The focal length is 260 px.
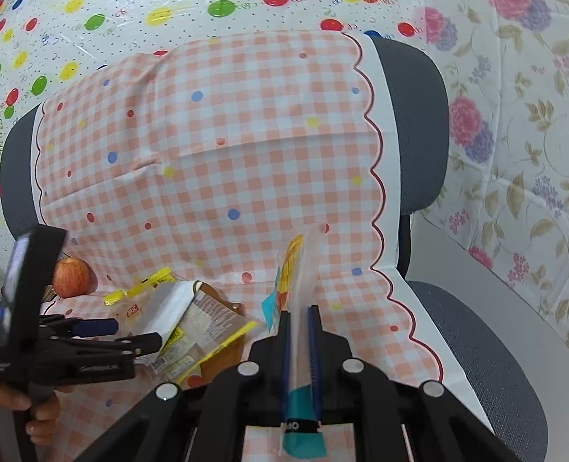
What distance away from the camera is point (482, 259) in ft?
1.399

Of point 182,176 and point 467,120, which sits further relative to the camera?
point 467,120

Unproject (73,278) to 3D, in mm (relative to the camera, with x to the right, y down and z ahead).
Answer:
(-350, 66, 319)

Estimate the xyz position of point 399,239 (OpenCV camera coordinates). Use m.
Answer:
(0.166, 0.010, 0.350)

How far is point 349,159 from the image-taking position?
0.305 m

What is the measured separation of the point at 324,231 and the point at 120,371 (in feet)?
0.932

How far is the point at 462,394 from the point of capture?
15.6 centimetres

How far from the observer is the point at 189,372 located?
19.1 centimetres

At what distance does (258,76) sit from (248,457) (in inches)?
15.34

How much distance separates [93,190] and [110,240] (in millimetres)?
78

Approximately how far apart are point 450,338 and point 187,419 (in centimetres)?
27.0

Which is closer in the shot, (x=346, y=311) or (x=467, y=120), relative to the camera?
(x=346, y=311)

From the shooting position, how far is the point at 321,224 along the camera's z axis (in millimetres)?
338

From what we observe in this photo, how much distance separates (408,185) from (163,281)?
348 millimetres

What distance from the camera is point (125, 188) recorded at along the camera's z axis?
29.4 centimetres

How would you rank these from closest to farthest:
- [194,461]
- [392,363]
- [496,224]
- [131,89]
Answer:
1. [194,461]
2. [392,363]
3. [131,89]
4. [496,224]

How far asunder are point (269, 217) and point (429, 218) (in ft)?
1.549

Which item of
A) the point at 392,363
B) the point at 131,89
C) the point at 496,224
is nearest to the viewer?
the point at 392,363

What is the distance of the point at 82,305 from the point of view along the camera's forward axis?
0.300 metres

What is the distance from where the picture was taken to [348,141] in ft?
0.980

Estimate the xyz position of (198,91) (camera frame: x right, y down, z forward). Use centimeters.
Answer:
(-10.8, -17.6, 28.0)

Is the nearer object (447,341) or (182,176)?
(447,341)

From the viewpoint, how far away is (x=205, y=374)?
0.641 feet
